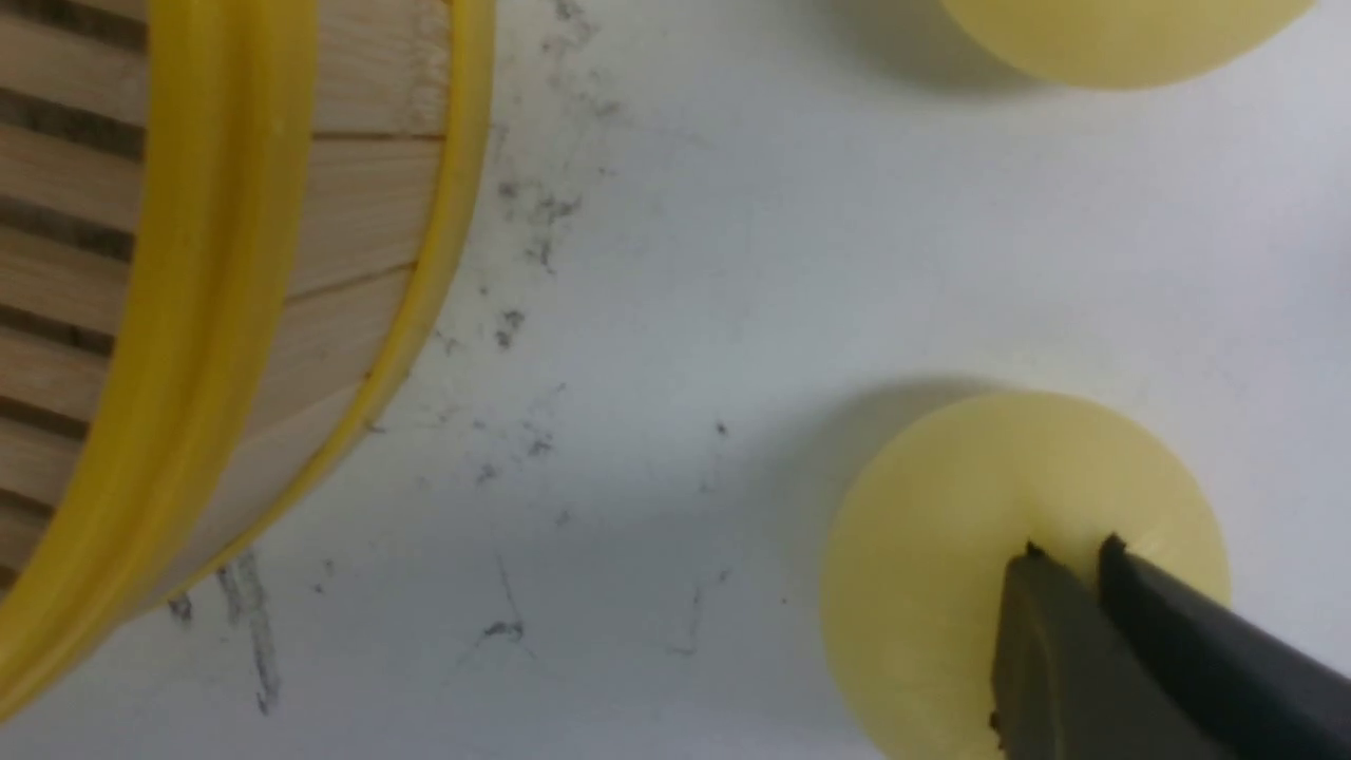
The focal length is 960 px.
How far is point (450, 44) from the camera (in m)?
0.12
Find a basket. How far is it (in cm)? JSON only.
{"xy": [236, 202], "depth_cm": 8.6}
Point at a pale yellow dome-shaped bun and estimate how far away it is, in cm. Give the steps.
Location: (1020, 468)
Opposite edges: (834, 675), (1164, 448)
Size in pixels = √((1164 - 834)² + (675 - 448)²) = 401 px
True size ≈ 5.2 cm
Depth = focal length × true size / size in pixels = 960 × 5.2 / 401 = 12.4 cm
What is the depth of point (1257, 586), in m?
0.15
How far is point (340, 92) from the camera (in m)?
0.10
